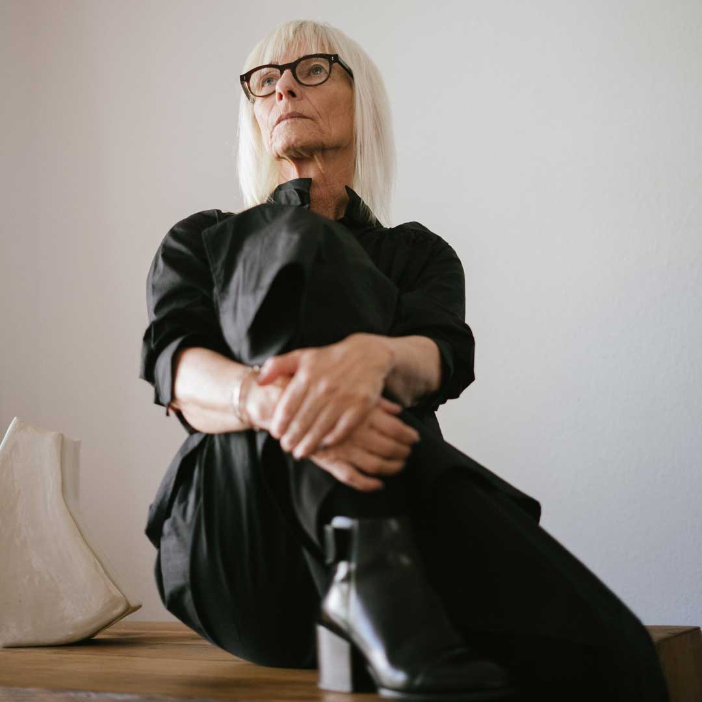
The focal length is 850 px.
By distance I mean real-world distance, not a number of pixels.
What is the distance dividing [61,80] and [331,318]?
2.04m

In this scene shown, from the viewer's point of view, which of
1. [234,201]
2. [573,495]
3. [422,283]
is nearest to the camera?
[422,283]

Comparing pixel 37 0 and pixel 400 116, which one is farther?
pixel 37 0

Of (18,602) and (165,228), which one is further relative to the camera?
(165,228)

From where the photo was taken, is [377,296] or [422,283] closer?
[377,296]

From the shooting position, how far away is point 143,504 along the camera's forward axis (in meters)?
2.31

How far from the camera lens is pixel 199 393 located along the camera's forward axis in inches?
34.5

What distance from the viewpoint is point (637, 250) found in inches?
72.0

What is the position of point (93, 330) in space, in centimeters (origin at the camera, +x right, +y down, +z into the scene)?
(-72, -6, 239)

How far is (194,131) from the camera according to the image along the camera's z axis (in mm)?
2385

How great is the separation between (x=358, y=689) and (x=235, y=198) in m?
1.76

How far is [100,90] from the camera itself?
97.7 inches

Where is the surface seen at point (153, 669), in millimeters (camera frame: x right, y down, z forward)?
(-226, 364, 971)

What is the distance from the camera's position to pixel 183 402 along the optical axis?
3.01 feet

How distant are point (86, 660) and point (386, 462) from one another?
58cm

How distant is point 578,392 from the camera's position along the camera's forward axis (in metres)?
1.88

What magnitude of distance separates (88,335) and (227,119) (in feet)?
2.37

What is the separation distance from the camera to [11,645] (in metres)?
1.25

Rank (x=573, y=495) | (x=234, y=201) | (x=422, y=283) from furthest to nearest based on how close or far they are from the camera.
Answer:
(x=234, y=201) > (x=573, y=495) > (x=422, y=283)

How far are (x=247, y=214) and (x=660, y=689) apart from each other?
0.62m

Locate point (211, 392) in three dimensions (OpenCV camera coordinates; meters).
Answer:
(-0.14, 0.04, 0.86)

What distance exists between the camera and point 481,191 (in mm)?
2029

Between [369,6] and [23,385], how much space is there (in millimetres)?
1401
